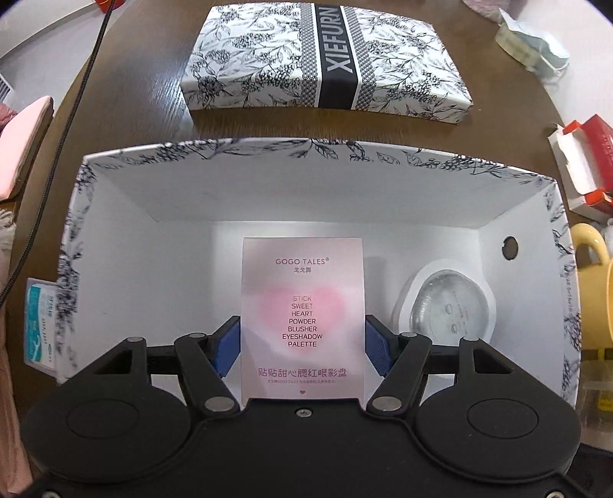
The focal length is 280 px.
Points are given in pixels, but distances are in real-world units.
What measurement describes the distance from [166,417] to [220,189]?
13.6cm

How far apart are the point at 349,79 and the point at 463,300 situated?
20.6 centimetres

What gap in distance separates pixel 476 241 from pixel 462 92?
0.156 metres

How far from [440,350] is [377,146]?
91mm

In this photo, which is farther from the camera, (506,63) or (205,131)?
(506,63)

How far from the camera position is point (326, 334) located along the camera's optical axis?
0.130 m

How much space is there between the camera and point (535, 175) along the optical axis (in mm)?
126

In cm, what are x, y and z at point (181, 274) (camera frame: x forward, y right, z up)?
(20.3, -9.1, -1.8)

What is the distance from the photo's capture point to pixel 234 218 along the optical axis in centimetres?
20.6

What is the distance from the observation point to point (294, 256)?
13.8 centimetres

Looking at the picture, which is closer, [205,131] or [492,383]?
[492,383]

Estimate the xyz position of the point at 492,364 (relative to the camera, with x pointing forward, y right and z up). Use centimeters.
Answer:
(6.8, 5.9, -3.5)

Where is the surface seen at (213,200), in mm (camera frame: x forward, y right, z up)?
(175, -56, 33)

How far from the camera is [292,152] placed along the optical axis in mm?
128

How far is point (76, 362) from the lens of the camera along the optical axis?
0.341 ft

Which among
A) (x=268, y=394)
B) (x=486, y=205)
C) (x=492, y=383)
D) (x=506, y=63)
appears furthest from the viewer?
(x=506, y=63)

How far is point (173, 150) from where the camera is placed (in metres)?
0.119

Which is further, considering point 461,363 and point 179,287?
point 179,287

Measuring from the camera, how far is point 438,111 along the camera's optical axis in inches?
9.62

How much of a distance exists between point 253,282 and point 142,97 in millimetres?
270

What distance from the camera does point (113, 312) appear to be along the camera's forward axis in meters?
0.146

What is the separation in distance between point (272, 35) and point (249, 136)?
12.0 cm

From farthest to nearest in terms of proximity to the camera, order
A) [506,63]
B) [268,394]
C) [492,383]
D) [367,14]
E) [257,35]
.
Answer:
1. [506,63]
2. [367,14]
3. [257,35]
4. [268,394]
5. [492,383]
